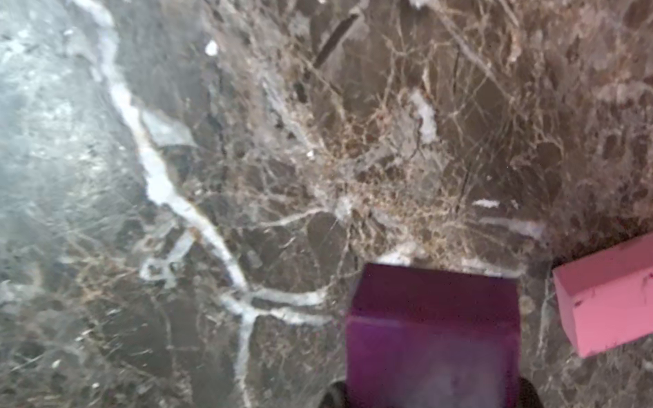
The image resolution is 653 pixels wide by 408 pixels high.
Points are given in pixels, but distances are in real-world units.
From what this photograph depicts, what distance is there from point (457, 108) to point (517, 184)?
0.033 m

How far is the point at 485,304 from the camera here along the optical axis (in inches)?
3.09

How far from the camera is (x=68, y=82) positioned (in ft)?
0.412

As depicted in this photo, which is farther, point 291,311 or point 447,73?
point 291,311

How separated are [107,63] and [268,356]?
0.100m

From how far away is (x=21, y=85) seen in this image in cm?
12.6

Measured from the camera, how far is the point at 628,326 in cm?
14.9

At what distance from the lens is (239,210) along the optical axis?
14.4cm

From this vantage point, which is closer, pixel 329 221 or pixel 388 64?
pixel 388 64

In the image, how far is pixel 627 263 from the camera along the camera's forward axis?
0.143 m

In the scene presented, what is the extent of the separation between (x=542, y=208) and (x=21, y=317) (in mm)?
160

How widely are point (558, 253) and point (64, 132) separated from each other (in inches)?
5.91

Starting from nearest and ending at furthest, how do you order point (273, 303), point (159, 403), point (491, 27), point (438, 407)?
1. point (438, 407)
2. point (491, 27)
3. point (273, 303)
4. point (159, 403)

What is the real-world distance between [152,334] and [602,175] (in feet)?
0.494

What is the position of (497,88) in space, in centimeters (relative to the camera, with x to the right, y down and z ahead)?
(4.9, -3.0, 12.3)

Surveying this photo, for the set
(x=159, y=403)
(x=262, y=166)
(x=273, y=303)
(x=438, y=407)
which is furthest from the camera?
(x=159, y=403)

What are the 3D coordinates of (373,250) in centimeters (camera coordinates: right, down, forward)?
(1.6, 1.3, 15.2)

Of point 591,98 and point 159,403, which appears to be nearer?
point 591,98

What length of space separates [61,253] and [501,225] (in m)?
0.129

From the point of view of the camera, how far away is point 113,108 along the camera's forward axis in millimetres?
129

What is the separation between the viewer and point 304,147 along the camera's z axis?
0.437 feet

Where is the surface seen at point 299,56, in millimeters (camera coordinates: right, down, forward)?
(-6, -36, 120)

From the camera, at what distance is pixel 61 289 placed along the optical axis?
0.157 m
